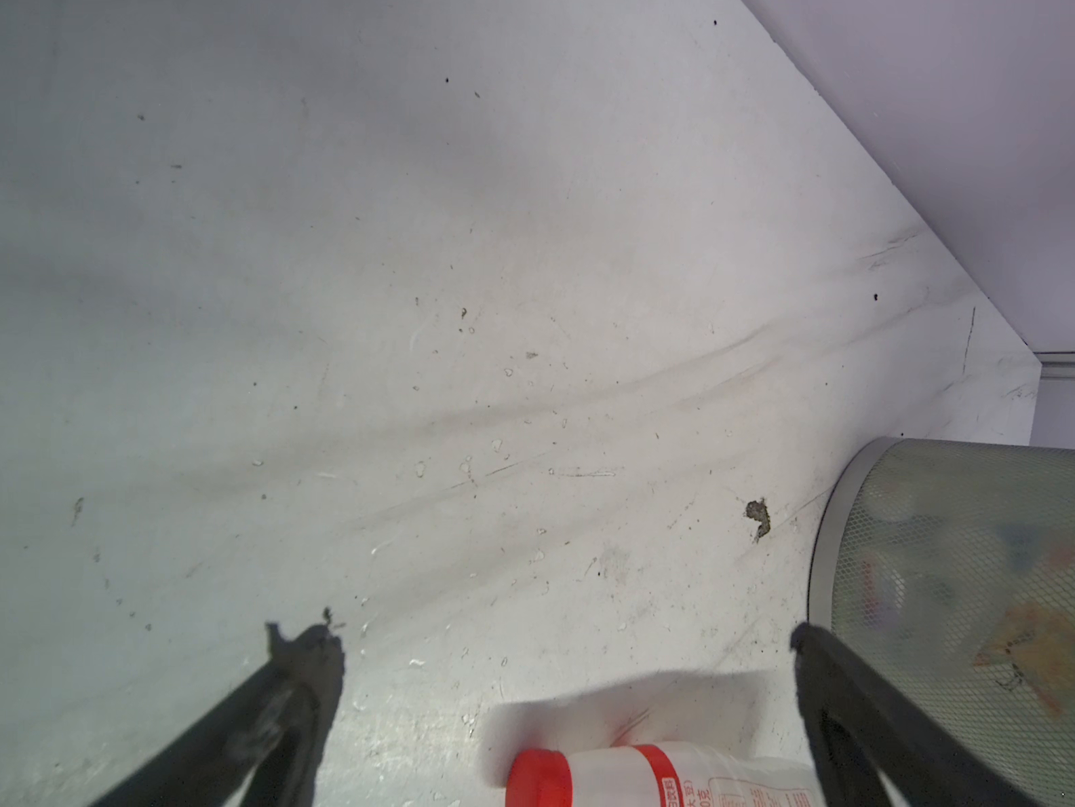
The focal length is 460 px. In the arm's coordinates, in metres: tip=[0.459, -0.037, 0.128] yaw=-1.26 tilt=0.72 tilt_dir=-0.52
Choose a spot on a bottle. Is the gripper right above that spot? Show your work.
Bottle: pixel (671, 774)
Going straight down, the gripper lands at: (431, 526)
Error right in the picture ≈ 0.103 m
Error up in the picture ≈ -0.120 m
Picture right, in the arm's axes = (cos(yaw), sin(yaw)) = (cos(-1.26), sin(-1.26)) = (0.306, -0.952)
Picture up, in the arm's axes = (-sin(yaw), cos(yaw)) = (0.952, 0.306)
Move = error right * picture right + error up * picture up = 0.103 * (0.306, -0.952) + (-0.120) * (0.952, 0.306) = (-0.083, -0.135) m
New position = tip + move = (0.459, -0.037) + (-0.083, -0.135) = (0.376, -0.172) m
Length of the move = sqrt((-0.083)^2 + (-0.135)^2) = 0.158 m
Lined up (within 0.02 m)? 0.158 >= 0.02, so no
